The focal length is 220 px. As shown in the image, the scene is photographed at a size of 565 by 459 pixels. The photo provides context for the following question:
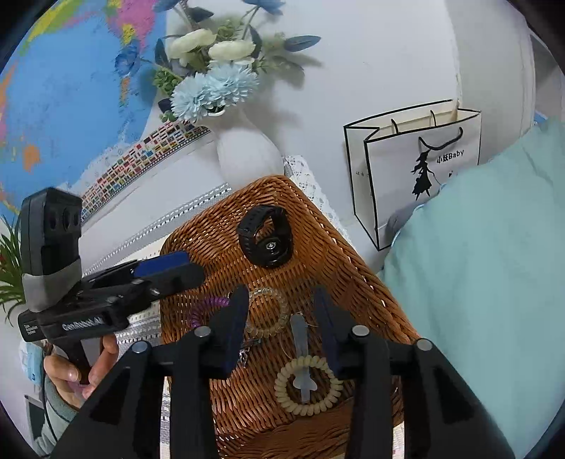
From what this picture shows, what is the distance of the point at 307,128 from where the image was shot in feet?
1.236

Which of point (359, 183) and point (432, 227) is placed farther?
point (359, 183)

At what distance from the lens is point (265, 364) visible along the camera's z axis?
172 mm

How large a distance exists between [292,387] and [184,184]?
1.319 ft

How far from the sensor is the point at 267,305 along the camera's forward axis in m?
0.207

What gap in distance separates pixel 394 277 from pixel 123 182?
0.501 meters

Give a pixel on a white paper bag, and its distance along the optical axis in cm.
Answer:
[417, 166], 35.0 cm

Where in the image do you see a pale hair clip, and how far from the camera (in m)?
(300,350), 0.165 m

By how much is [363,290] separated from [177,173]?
1.293 ft

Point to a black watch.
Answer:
(265, 235)

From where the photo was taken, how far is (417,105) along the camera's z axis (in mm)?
339

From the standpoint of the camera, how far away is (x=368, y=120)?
0.350m

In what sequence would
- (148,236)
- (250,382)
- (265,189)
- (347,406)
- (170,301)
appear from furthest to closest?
1. (148,236)
2. (265,189)
3. (170,301)
4. (250,382)
5. (347,406)

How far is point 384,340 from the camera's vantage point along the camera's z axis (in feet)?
0.231

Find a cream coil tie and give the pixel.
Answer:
(307,385)

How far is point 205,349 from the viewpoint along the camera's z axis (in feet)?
0.222

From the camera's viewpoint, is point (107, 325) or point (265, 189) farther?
point (265, 189)

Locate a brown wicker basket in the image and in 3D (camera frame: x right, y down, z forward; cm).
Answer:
[356, 268], at (5.7, 2.6, 15.6)

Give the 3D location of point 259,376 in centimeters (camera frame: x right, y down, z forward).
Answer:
(-2.0, 13.0, 16.7)

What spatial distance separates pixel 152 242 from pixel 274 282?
0.322m

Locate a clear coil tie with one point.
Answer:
(265, 312)

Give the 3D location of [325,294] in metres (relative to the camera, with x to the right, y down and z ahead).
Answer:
(0.023, 0.031, 0.109)

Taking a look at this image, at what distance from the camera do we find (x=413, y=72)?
0.300 meters
